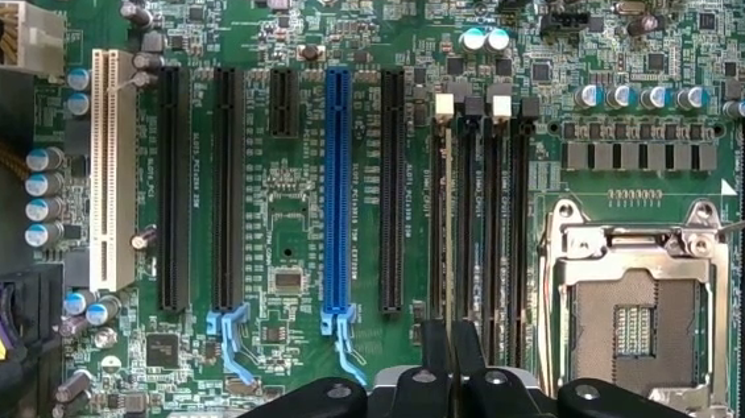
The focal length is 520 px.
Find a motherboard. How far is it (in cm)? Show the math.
Pixel: (325, 156)
Endpoints: (43, 205), (741, 196)
Size in pixels = √((741 − 43)² + (205 − 196)²) = 698 px
Actual size ≈ 26.8 cm
Distance from the camera = focal length × actual size ÷ size in pixels = 520 × 26.8 ÷ 698 = 20.0 cm
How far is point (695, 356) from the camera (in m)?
0.204
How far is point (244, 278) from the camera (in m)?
0.198
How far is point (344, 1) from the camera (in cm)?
20.1
